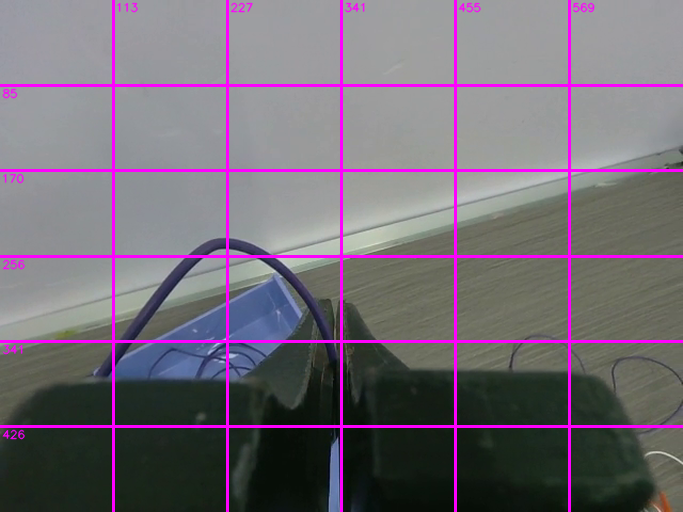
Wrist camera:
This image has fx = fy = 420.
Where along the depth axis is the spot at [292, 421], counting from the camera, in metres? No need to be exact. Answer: Judging by eye, the spot at [292, 421] is 0.04 metres from the camera.
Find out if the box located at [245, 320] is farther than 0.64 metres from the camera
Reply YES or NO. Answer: NO
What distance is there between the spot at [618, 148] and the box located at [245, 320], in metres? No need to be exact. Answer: As the crow flies, the spot at [618, 148] to the box located at [245, 320] is 0.52 metres.
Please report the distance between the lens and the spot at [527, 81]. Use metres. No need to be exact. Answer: The spot at [527, 81] has a depth from the camera of 0.37 metres.
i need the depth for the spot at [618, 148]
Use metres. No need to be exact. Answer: The spot at [618, 148] has a depth from the camera of 0.55 metres.
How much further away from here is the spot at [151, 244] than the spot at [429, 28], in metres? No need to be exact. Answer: The spot at [151, 244] sits deeper in the scene than the spot at [429, 28], by 0.11 metres.
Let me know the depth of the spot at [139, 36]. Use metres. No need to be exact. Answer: From the viewpoint of this photo, the spot at [139, 36] is 0.23 metres away.
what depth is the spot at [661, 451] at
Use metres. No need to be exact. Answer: The depth at the spot at [661, 451] is 0.40 metres.
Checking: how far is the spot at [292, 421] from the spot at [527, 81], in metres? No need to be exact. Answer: A string stretched from the spot at [292, 421] to the spot at [527, 81] would measure 0.41 metres.
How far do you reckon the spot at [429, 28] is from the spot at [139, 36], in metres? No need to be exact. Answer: In the real scene, the spot at [429, 28] and the spot at [139, 36] are separated by 0.19 metres, point to point.
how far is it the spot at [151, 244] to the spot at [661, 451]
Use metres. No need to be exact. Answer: In the real scene, the spot at [151, 244] and the spot at [661, 451] are separated by 0.53 metres, point to point.
